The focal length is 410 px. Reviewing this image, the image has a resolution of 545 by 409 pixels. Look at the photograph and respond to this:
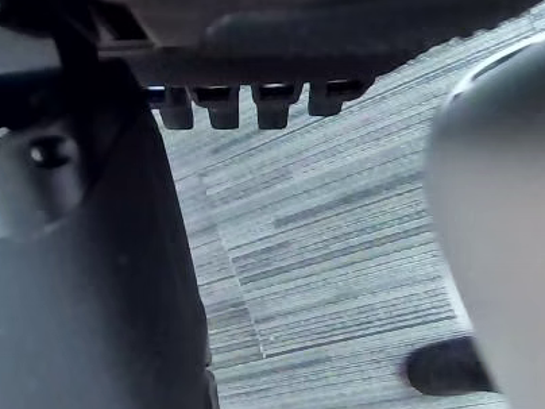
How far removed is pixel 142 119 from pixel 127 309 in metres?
0.030

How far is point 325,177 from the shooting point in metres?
0.614

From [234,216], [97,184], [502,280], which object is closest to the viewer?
[97,184]

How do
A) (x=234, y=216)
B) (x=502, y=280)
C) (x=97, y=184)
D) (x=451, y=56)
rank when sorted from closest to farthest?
(x=97, y=184) < (x=502, y=280) < (x=451, y=56) < (x=234, y=216)

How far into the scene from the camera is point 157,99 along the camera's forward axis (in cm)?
9.3

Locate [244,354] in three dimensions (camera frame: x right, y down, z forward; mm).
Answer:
(-46, 244, 677)

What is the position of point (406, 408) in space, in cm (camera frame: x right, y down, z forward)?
(18.8, 28.9, 62.0)

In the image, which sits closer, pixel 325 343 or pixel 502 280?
pixel 502 280

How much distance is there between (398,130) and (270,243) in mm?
250

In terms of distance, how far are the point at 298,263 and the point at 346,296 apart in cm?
8.2

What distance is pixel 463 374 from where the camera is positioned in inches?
22.88

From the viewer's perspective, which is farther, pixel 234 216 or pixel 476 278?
pixel 234 216

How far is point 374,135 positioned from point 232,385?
459 millimetres

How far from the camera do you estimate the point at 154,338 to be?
0.222 ft

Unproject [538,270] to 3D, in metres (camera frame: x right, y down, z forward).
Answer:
(0.064, 0.016, 0.108)

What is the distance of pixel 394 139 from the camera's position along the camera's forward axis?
585mm

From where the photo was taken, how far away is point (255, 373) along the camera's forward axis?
26.57 inches

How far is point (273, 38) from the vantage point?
5.6cm

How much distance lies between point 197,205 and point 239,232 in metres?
0.085

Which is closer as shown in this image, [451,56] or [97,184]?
[97,184]

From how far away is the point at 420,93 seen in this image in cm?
57.0

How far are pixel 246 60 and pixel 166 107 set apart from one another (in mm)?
41

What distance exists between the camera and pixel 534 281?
10.9 centimetres
